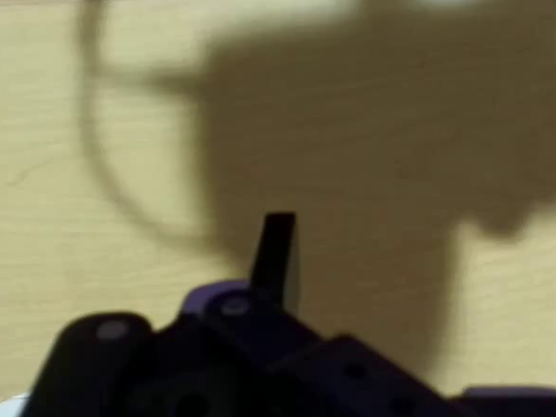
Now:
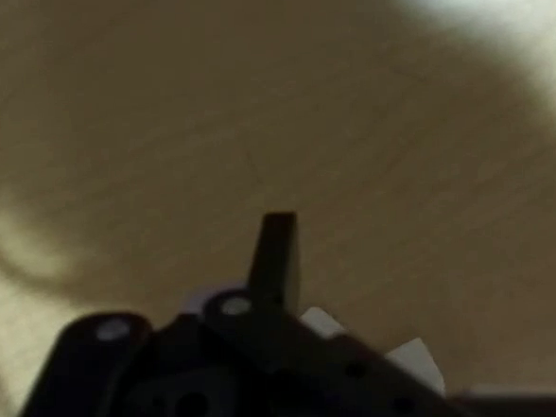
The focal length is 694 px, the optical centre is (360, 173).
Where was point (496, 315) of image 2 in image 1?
hidden
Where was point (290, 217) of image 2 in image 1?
on the gripper
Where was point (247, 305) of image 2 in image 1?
on the gripper
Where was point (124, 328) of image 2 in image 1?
on the gripper
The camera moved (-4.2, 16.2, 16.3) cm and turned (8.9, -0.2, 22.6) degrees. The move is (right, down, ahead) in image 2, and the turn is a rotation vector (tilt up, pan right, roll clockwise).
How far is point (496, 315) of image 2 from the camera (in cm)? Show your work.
In image 1: hidden, so can't triangulate
Depth by eye ≈ 26.4 cm
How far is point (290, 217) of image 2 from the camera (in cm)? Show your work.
In image 1: it moves with the camera, so can't triangulate
Depth by eye ≈ 15.3 cm
